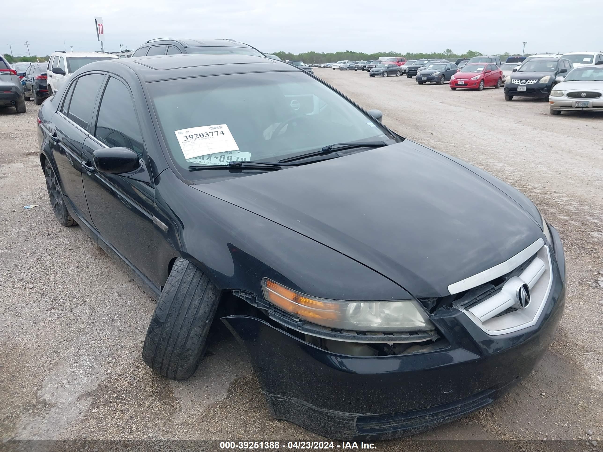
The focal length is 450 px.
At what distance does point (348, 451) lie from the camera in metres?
1.94

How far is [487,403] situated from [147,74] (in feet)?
8.67

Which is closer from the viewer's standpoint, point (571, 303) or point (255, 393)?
point (255, 393)

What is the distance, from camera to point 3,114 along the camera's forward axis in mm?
13172

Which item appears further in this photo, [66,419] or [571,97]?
[571,97]

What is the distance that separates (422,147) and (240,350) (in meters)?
1.87

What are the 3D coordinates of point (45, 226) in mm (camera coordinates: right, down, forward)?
(-2630, 6, 4621)

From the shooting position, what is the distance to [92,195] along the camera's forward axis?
3264 mm

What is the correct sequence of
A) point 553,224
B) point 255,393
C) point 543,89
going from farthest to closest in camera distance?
point 543,89
point 553,224
point 255,393

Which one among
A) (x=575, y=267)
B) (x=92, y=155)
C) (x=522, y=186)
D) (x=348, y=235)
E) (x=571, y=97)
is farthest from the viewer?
(x=571, y=97)

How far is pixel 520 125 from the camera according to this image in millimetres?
10305

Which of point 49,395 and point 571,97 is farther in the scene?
point 571,97

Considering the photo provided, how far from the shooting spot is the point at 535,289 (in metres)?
1.99

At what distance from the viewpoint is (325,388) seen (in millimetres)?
1749

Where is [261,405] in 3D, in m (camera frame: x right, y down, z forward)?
(-0.20, 0.89, 2.22)

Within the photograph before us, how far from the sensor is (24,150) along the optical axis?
8.24 meters

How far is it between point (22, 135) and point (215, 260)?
968 centimetres

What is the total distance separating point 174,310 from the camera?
2141mm

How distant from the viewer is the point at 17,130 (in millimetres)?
10312

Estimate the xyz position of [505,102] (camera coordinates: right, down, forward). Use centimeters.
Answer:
(689, -417, 1518)

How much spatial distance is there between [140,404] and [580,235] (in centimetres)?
378

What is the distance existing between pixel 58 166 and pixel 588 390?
4.19 m

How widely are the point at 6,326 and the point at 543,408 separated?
321 cm
